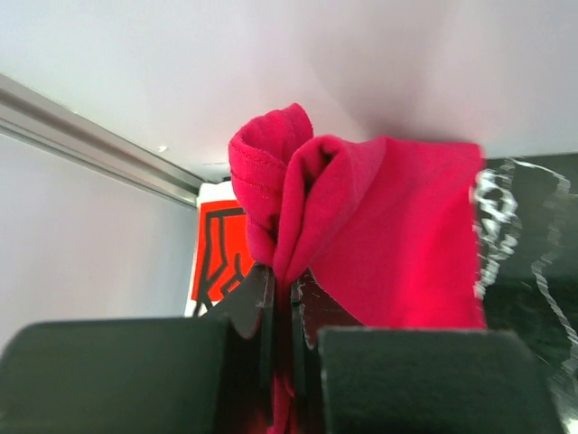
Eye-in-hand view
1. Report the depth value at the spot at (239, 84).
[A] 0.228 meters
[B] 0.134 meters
[A]
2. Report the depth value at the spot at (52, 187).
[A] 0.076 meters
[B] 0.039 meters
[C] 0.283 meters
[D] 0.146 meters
[C]
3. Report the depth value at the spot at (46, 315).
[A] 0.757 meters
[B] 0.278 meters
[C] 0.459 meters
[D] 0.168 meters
[B]
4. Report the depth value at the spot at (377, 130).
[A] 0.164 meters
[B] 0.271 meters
[B]
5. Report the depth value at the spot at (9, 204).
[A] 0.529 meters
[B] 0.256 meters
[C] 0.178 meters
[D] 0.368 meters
[B]
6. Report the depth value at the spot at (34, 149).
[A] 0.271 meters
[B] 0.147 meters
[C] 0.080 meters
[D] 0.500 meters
[A]
